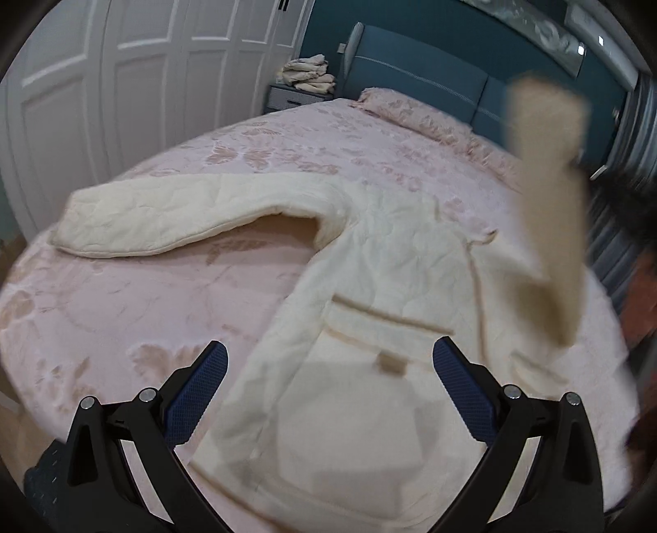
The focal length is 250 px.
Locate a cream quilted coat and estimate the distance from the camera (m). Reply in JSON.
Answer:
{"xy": [369, 287], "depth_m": 0.286}

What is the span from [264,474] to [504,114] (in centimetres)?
203.0

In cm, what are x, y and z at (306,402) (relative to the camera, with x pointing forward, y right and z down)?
(17.1, -1.7, 10.3)

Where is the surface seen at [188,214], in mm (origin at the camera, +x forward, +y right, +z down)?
(281, -178, -66)

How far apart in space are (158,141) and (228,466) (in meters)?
1.281

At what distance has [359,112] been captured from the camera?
45.06 inches

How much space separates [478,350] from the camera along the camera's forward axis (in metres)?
0.264

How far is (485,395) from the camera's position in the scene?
6.3 cm

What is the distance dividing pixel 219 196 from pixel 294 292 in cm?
18.8

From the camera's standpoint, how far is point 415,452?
15.4cm

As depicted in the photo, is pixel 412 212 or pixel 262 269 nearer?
pixel 262 269

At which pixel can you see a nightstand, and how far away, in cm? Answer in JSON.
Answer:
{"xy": [287, 96], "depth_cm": 146.1}

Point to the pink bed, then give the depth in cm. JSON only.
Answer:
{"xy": [122, 308], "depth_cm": 19.2}

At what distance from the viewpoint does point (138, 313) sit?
0.642 feet

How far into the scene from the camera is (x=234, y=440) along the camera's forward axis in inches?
5.53

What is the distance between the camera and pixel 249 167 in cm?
43.9

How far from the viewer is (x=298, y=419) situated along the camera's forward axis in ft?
0.521

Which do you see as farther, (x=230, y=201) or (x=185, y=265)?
(x=230, y=201)

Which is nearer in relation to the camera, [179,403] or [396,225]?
[179,403]

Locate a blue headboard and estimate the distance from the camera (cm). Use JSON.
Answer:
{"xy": [410, 69], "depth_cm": 122.4}

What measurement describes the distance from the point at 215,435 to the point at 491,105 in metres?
2.002
